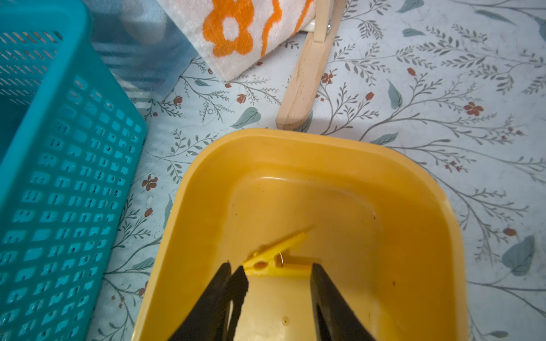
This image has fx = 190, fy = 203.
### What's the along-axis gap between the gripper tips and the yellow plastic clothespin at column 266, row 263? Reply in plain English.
1.8 in forward.

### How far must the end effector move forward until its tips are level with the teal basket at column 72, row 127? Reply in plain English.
2.5 in in the pointing direction.

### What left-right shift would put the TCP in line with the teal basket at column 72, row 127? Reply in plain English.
That's 5.3 in to the left.

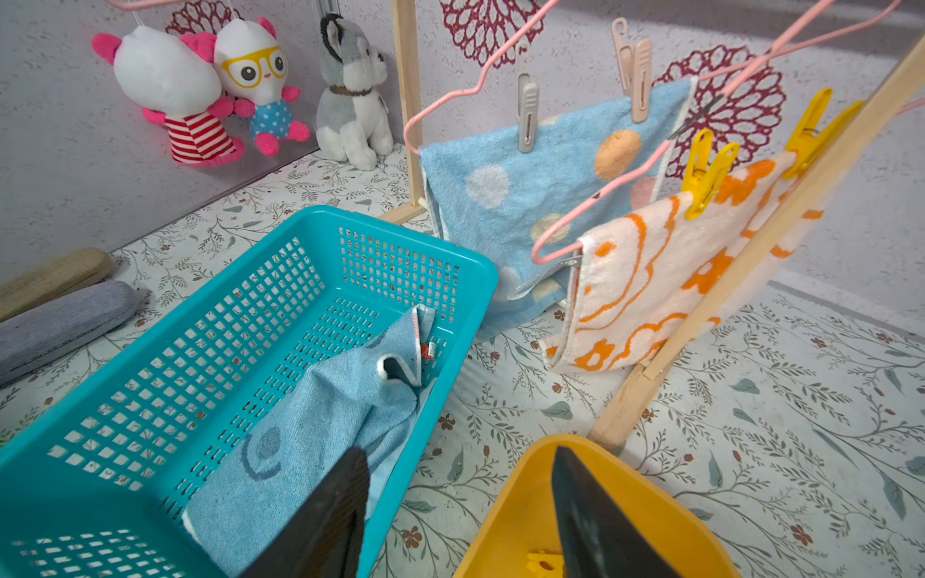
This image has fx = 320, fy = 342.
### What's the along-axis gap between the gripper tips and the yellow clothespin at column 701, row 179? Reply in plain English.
6.3 in forward.

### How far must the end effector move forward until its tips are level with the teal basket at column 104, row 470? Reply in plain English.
4.5 in in the pointing direction.

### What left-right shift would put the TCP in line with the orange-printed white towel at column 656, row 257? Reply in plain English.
That's 6.0 in to the right.

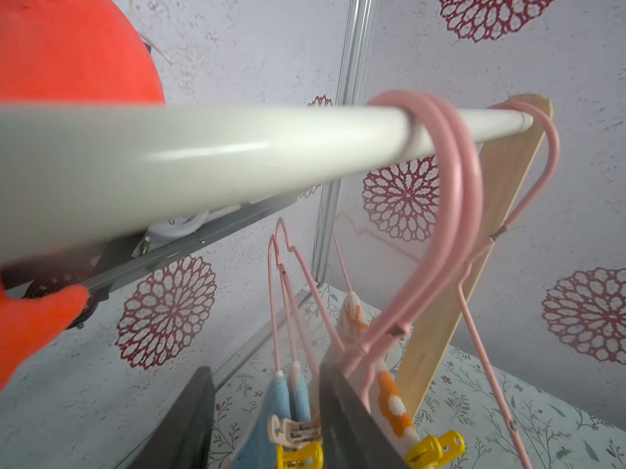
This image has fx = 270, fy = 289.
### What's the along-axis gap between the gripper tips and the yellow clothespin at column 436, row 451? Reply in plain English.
1.8 in forward.

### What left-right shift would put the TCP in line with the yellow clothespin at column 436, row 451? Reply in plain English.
That's 4.8 in to the right.

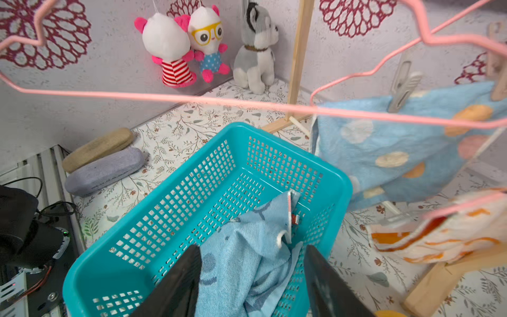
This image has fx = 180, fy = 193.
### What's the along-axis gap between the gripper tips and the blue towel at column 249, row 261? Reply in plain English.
4.3 in forward.

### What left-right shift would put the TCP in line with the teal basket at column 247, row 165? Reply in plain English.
That's 0.5 in to the left.

